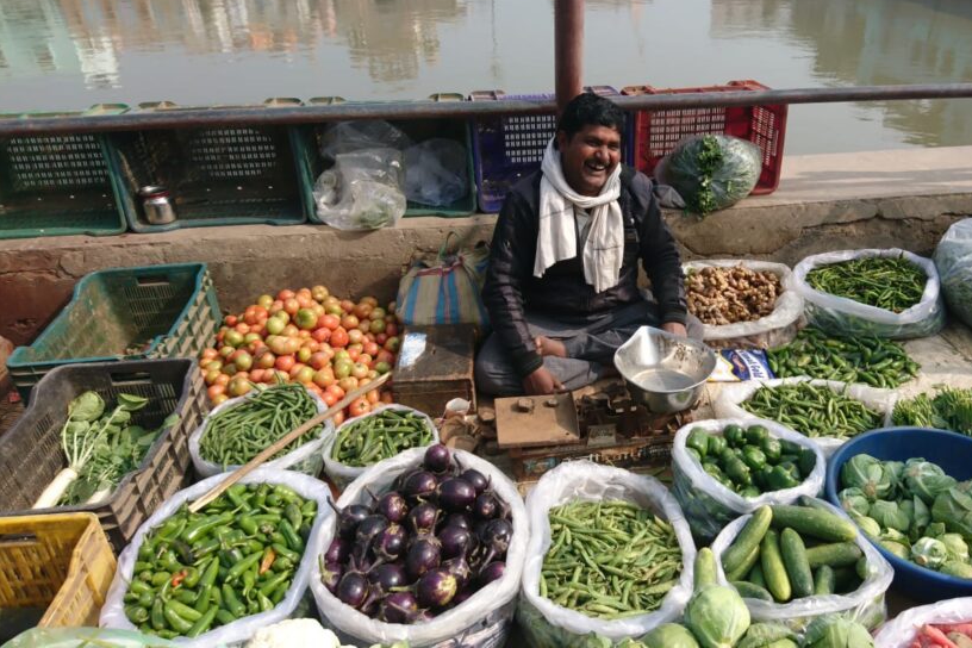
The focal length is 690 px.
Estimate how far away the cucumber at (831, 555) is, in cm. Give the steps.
Endpoints: (806, 557), (862, 554)
True size ≈ 18.4 cm
Size in the image = √((862 - 806)² + (557 - 554)²) = 56 px
Depth = focal length · true size / size in the image = 690 · 18.4 / 56 = 226.7 cm
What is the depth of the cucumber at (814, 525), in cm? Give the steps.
Endpoints: (772, 511), (857, 533)
True size ≈ 29.9 cm
Size in the image = √((857 - 772)² + (533 - 511)²) = 88 px
Depth = focal length · true size / size in the image = 690 · 29.9 / 88 = 234.4 cm
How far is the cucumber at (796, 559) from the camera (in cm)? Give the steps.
Endpoints: (787, 527), (805, 597)
True size ≈ 23.2 cm
Size in the image = √((805 - 787)² + (597 - 527)²) = 72 px
Depth = focal length · true size / size in the image = 690 · 23.2 / 72 = 222.3 cm
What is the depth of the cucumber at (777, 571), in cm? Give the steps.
Endpoints: (766, 533), (785, 601)
True size ≈ 22.7 cm
Size in the image = √((785 - 766)² + (601 - 533)²) = 71 px
Depth = focal length · true size / size in the image = 690 · 22.7 / 71 = 220.6 cm
